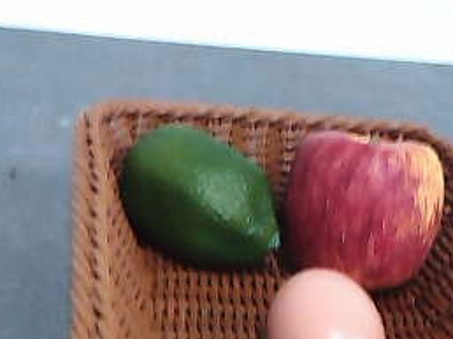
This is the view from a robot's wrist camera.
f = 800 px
width of the green fruit at [195, 197] ... 0.06 m
true length of the green fruit at [195, 197] ... 0.08 m
